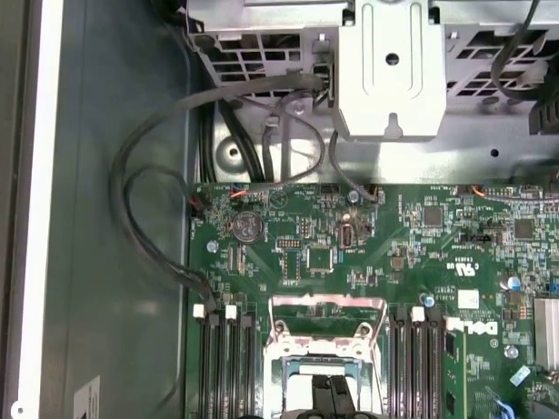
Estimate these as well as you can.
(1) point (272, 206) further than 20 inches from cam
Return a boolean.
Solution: false
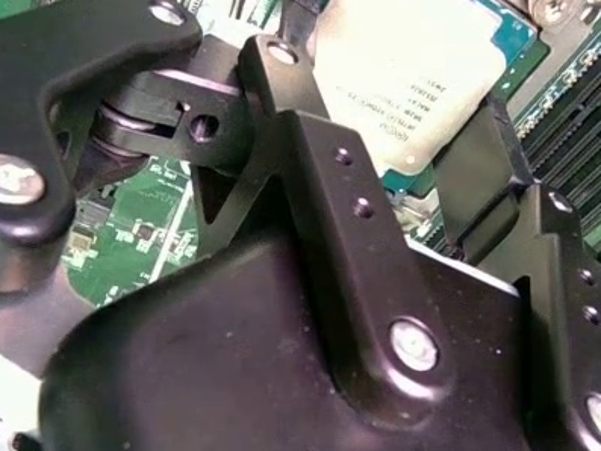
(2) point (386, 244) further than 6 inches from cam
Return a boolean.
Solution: false
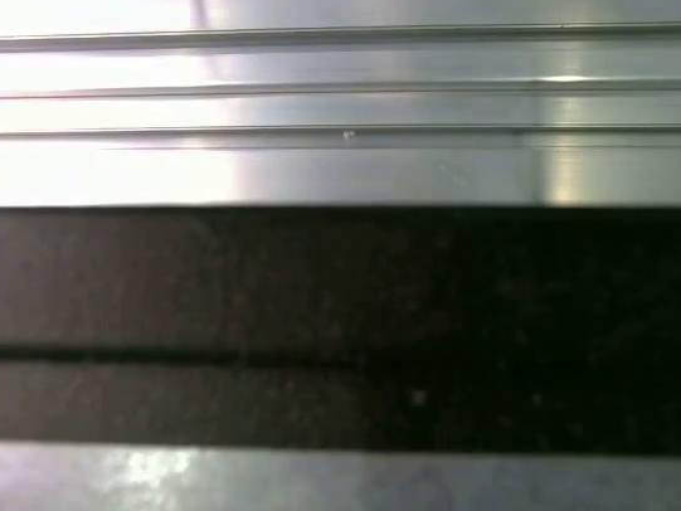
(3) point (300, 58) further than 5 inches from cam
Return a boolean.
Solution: true
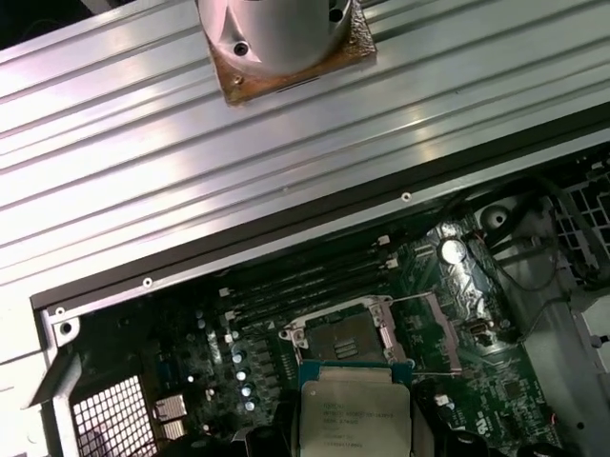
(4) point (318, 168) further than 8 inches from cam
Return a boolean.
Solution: true
